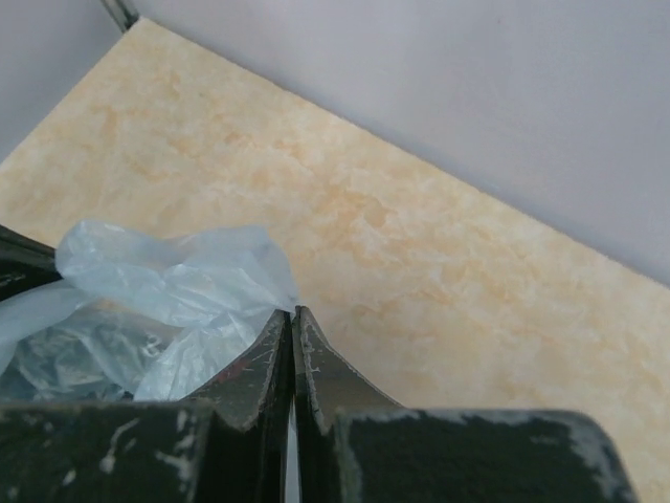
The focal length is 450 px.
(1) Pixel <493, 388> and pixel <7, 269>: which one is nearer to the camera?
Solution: Pixel <7, 269>.
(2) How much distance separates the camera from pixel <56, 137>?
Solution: 22.8 inches.
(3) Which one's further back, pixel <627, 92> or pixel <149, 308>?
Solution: Pixel <627, 92>.
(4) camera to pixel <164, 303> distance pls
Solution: 7.3 inches.
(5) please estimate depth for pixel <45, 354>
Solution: 7.4 inches.
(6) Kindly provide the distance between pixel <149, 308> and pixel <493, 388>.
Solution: 12.8 inches.
